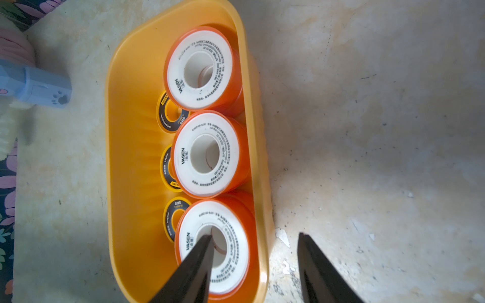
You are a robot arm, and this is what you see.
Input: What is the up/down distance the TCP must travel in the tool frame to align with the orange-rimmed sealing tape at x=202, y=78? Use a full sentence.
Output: In tool coordinates, the vertical delta from the gripper's pointing axis to the orange-rimmed sealing tape at x=202, y=78 is 71 mm up.
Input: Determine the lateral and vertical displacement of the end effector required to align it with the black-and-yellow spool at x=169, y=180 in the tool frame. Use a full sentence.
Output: The sideways and vertical offset from the gripper's axis to the black-and-yellow spool at x=169, y=180 is 93 mm left and 31 mm down.
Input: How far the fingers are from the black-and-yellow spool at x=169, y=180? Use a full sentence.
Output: The gap from the gripper tips to the black-and-yellow spool at x=169, y=180 is around 138 mm.
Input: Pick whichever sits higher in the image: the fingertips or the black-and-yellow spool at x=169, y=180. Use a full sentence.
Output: In the image, the black-and-yellow spool at x=169, y=180 appears higher than the fingertips.
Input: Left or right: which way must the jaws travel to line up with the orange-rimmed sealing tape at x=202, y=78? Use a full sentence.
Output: To grasp the orange-rimmed sealing tape at x=202, y=78, the jaws have to slide left.
